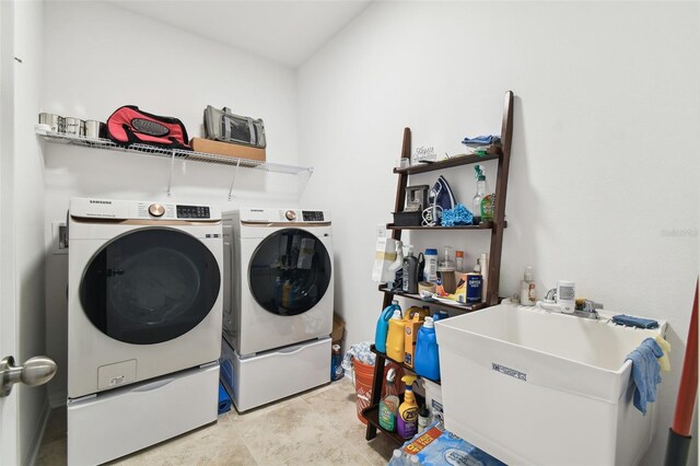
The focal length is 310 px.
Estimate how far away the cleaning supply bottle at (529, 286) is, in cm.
134.9
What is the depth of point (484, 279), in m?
1.462
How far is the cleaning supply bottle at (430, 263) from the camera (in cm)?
167.1
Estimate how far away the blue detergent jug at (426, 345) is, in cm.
142.6
